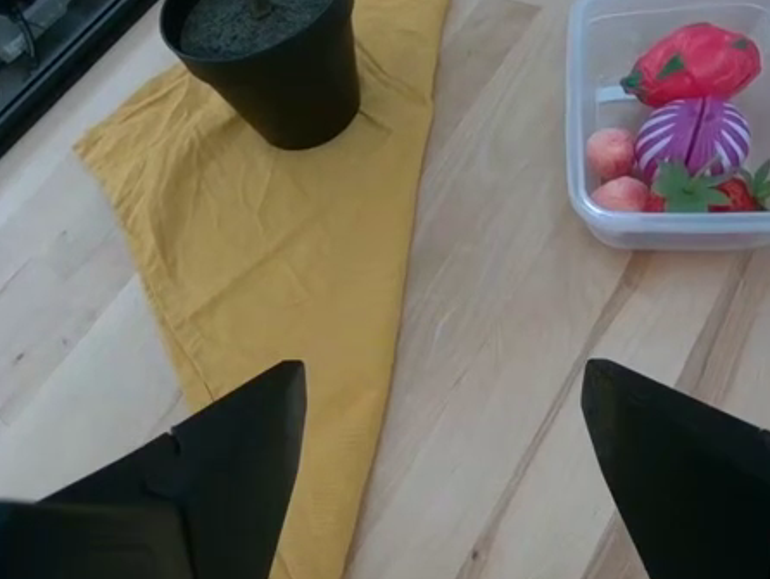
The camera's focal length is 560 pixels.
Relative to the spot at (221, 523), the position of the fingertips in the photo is higher.
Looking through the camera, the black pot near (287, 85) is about 33.2 centimeters away.
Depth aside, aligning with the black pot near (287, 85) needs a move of 7.7 centimeters left and 5.8 centimeters up.
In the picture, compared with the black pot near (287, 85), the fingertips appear lower.
